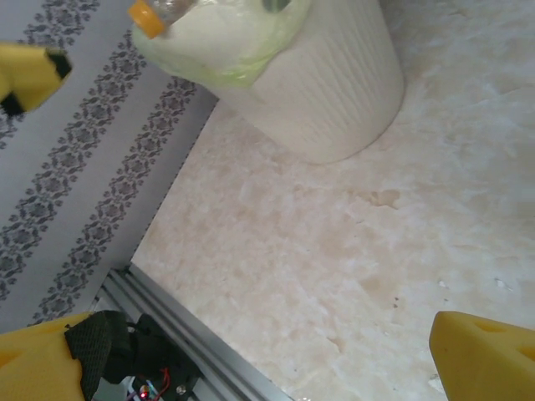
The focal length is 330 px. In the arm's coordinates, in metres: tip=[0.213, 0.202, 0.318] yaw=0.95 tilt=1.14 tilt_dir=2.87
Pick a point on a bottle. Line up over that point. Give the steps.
Bottle: pixel (153, 16)
Going straight down, the gripper lands at: (467, 387)
Gap right in the image ≈ -0.112 m
Gap up in the image ≈ 0.275 m
Image right, in the arm's axes = (cos(yaw), sin(yaw)) = (cos(0.95), sin(0.95)) = (0.582, 0.813)
Image up, in the arm's axes = (-sin(yaw), cos(yaw)) = (-0.813, 0.582)
Move = gap right × image right + gap up × image up = -0.112 × (0.582, 0.813) + 0.275 × (-0.813, 0.582) = (-0.289, 0.069) m
Goal = tip + move = (0.213, 0.202) + (-0.289, 0.069) = (-0.076, 0.271) m
Distance to move = √((-0.289)² + 0.069²) = 0.297 m
Already lined up (within 0.02 m)? 0.297 ≥ 0.02, so no
